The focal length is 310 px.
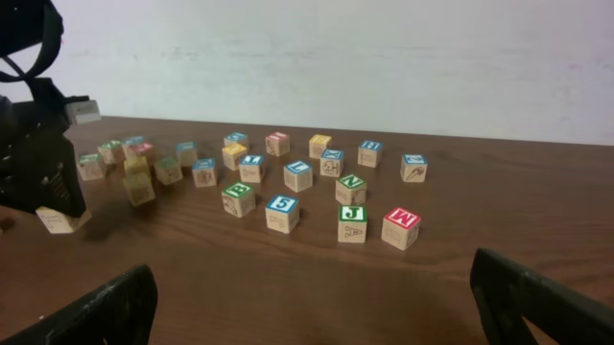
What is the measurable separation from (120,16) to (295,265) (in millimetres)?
612

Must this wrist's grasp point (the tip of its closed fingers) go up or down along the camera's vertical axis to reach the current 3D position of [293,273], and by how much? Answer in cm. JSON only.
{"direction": "down", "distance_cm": 6.8}

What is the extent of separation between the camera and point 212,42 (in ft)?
1.955

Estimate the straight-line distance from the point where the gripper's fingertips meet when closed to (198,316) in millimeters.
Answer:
224

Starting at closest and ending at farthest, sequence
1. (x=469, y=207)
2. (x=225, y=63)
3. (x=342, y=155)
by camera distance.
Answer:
(x=469, y=207), (x=342, y=155), (x=225, y=63)

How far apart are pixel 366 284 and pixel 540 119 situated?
1.510ft

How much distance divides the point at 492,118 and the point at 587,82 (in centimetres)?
13.6

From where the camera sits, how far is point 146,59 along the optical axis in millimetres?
645

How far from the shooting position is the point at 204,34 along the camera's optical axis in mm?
591

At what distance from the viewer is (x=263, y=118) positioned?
650 millimetres

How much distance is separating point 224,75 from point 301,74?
158mm

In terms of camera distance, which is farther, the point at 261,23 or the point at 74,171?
the point at 261,23

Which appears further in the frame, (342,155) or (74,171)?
(342,155)

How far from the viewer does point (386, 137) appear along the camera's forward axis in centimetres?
58.5

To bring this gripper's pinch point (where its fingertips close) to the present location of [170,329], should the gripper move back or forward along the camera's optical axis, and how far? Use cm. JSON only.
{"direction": "forward", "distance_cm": 17.0}

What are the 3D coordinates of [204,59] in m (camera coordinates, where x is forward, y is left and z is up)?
(0.616, 0.197, 0.221)

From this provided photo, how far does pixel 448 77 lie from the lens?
1.739 feet

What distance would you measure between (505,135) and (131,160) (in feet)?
2.062

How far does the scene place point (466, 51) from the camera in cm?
50.4

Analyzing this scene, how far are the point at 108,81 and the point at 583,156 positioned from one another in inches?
36.55

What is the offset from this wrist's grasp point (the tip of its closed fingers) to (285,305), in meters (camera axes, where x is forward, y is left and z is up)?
(0.188, 0.017, -0.087)

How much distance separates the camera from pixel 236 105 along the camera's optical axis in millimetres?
650

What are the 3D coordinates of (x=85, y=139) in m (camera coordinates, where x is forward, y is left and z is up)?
(0.620, 0.438, 0.064)

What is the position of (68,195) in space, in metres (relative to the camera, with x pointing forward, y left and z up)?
(0.307, 0.234, -0.024)

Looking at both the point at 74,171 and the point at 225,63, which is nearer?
the point at 74,171

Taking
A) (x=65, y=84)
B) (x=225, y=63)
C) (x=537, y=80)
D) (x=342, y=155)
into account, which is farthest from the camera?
(x=65, y=84)

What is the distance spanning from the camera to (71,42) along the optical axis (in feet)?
2.183
